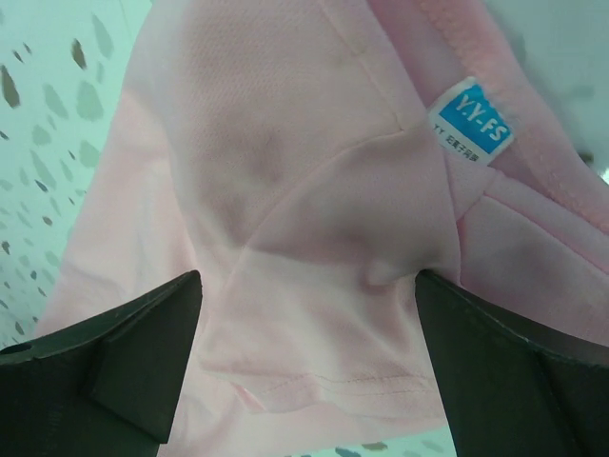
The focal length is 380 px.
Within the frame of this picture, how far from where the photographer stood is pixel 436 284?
128 millimetres

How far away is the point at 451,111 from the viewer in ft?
0.367

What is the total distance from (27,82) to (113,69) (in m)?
0.073

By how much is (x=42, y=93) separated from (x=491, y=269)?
0.783 feet

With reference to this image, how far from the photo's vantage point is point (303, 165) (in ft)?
0.435

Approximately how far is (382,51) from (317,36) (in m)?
0.021

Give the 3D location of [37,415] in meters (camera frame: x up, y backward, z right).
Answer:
(-0.030, -0.061, -0.046)

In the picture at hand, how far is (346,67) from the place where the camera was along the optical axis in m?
0.115

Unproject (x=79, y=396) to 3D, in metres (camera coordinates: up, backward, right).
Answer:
(-0.031, -0.072, -0.045)

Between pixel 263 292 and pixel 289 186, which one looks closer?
pixel 289 186

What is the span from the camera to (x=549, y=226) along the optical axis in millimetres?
115

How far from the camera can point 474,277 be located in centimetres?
13.3

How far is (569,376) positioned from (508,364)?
0.020 metres

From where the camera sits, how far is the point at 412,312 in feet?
0.490

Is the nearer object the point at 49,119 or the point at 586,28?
the point at 586,28

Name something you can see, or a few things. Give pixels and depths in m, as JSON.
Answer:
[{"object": "label", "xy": [468, 122], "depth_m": 0.112}]

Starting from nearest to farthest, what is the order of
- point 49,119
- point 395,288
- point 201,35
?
point 201,35 → point 395,288 → point 49,119

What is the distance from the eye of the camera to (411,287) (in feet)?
0.475
